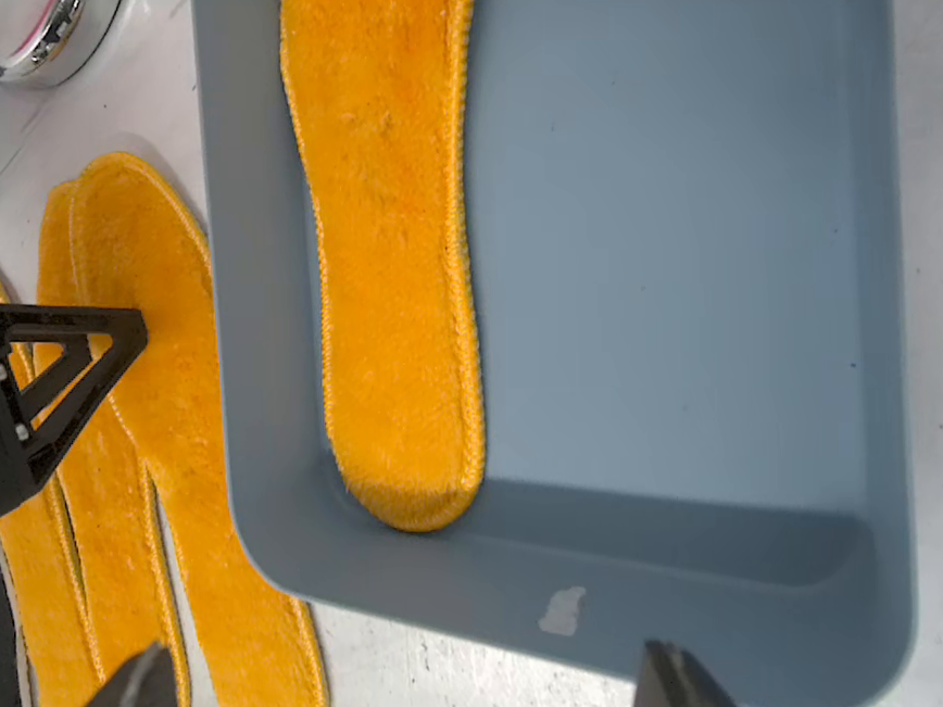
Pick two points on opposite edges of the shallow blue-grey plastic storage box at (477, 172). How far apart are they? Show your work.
Physical span ≈ 19.1 cm
Edge pixels: (208, 183), (896, 155)
Span in pixels = √((896 - 208)² + (183 - 155)²) = 689 px
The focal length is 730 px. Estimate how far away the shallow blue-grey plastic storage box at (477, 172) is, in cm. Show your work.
Distance from the camera = focal length · physical span / span in pixels = 730 · 19.1 / 689 = 20.2 cm
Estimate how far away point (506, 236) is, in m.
0.223
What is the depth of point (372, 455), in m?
0.249
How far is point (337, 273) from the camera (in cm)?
25.0
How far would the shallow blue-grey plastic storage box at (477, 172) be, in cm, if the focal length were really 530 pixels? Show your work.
Distance from the camera = focal length · physical span / span in pixels = 530 · 19.1 / 689 = 14.7 cm
